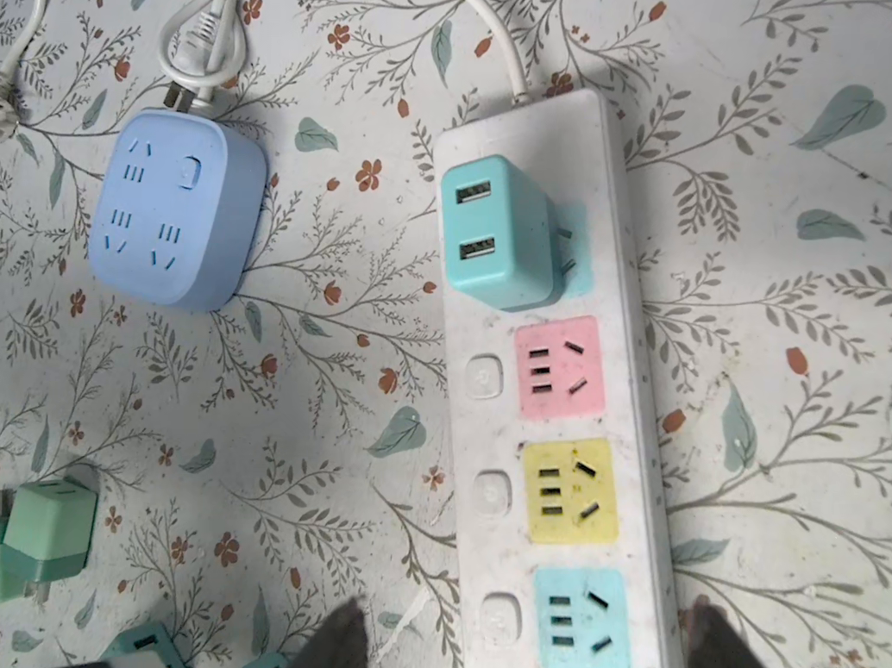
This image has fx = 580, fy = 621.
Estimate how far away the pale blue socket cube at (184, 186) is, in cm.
29.2
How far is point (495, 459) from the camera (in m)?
0.225
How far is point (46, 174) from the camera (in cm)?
41.3
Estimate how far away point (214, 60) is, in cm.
33.5
